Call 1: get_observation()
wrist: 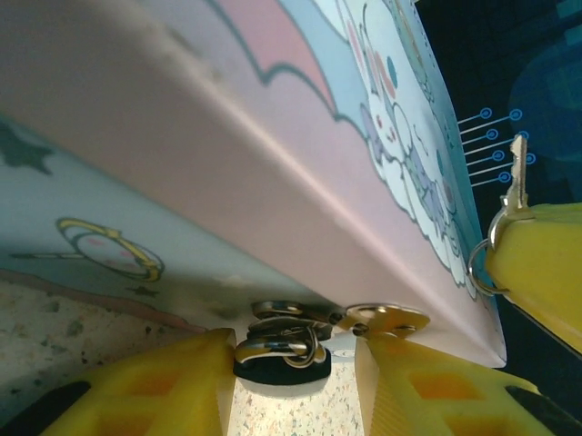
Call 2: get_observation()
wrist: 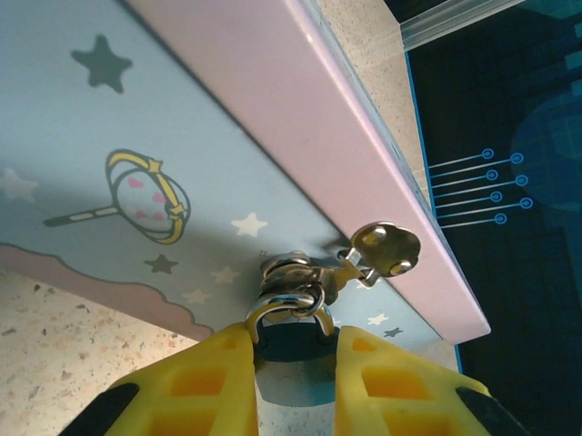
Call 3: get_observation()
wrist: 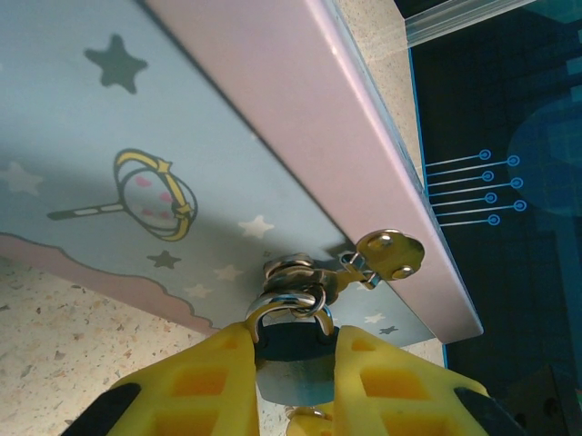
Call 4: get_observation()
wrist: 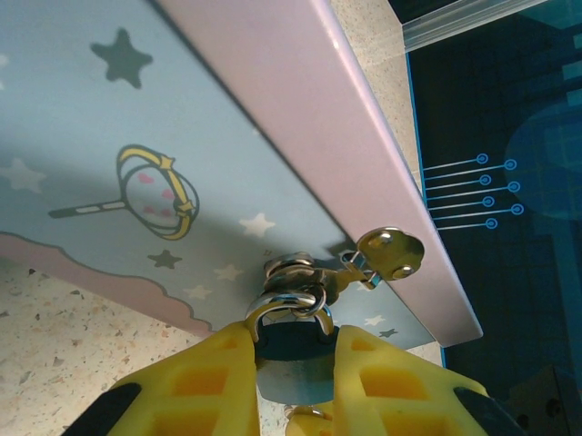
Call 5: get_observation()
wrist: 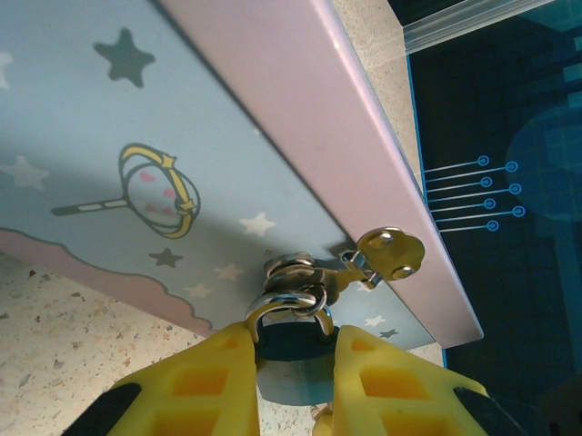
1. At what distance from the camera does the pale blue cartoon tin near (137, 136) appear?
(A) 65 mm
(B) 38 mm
A
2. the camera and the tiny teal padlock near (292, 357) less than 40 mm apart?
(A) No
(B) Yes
A
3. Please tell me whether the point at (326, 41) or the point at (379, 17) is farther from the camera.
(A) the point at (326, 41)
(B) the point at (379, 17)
B
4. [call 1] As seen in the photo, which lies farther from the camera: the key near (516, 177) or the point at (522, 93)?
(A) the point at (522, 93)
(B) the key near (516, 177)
A
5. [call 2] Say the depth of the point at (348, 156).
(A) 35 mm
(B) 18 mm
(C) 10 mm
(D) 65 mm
D
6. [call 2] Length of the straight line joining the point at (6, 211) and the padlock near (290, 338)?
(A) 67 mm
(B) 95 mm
A
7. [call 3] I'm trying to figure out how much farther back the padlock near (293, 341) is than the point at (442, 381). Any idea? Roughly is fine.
20 mm
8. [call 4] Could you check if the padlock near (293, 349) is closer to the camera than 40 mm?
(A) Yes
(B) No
B
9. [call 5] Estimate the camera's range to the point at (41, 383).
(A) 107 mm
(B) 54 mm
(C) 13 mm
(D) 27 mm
A
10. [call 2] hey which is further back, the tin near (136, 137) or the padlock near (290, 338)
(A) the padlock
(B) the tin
A
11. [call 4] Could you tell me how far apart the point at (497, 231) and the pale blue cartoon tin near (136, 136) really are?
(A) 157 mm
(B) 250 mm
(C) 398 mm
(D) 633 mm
D
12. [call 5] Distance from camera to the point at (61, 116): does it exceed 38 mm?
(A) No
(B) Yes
B
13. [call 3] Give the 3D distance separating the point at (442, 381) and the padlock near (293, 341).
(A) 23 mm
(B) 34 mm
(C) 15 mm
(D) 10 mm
B
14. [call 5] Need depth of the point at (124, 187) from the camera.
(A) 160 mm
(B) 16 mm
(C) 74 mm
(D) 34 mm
C
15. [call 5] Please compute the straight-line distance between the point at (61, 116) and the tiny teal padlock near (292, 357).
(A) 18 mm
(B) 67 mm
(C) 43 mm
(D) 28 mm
B
